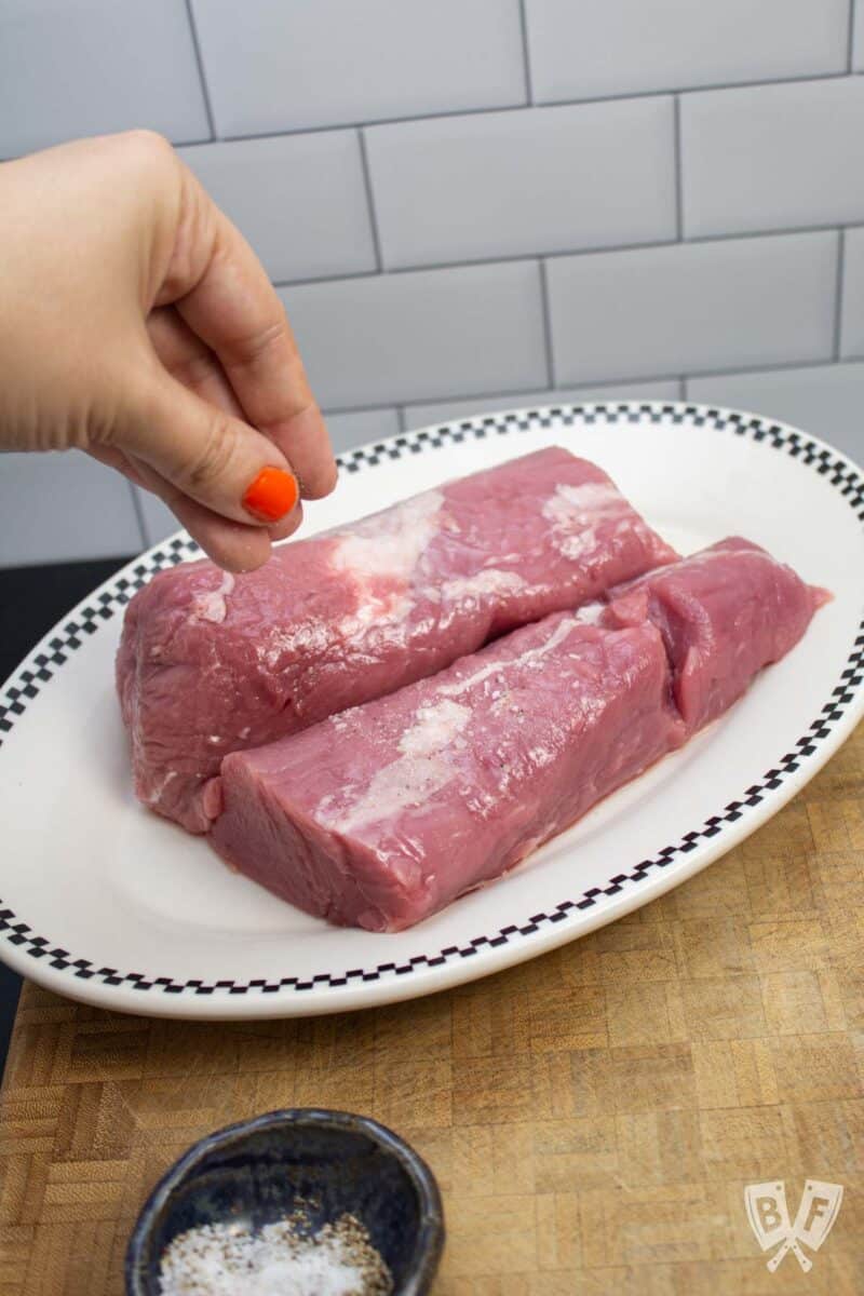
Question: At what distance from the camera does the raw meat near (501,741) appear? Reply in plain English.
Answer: Measured from the camera, the raw meat near (501,741) is 591 mm away.

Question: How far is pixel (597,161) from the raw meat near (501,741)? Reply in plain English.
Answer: The real-world distance between pixel (597,161) and the raw meat near (501,741) is approximately 261 mm.

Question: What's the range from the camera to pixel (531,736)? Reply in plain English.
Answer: The distance from the camera to pixel (531,736) is 593 mm.

